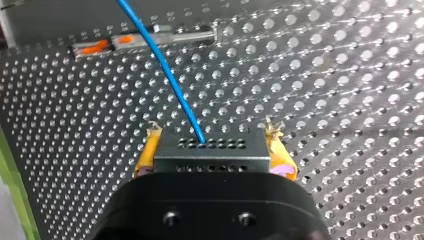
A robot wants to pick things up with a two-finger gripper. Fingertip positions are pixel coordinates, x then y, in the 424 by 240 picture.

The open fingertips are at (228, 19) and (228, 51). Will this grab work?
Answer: No

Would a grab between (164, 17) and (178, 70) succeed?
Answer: No

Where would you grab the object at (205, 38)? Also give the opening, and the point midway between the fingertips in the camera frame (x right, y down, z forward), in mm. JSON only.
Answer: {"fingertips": [[201, 21], [203, 51]], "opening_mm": 30, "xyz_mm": [-9, -88, 303]}

